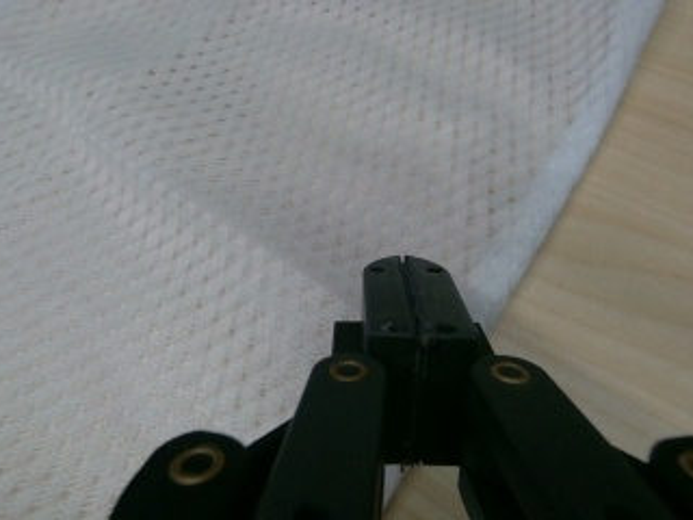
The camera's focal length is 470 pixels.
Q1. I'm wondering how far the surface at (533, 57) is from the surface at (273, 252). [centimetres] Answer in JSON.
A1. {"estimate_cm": 11.8}

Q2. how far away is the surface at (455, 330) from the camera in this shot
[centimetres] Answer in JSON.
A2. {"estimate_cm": 7.8}

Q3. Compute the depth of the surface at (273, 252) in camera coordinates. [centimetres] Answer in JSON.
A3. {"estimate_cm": 13.9}

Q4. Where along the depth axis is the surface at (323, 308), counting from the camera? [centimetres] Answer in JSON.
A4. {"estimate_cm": 13.0}

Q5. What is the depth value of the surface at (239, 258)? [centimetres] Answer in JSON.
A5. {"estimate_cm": 14.0}

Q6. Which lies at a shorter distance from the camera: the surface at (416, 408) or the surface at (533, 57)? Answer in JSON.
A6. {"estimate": "surface at (416, 408)"}

